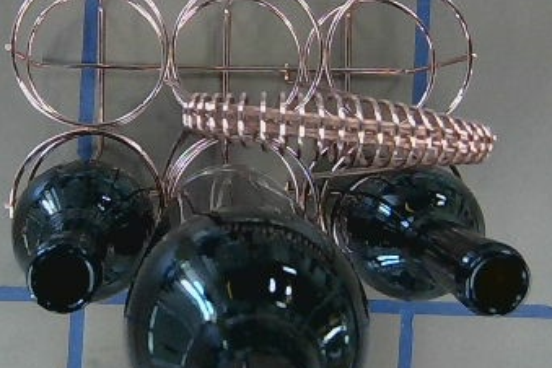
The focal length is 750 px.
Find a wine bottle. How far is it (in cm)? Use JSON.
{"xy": [85, 219], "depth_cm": 33.6}
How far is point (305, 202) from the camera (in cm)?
47.0
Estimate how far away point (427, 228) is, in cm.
35.1
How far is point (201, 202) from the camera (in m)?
0.310
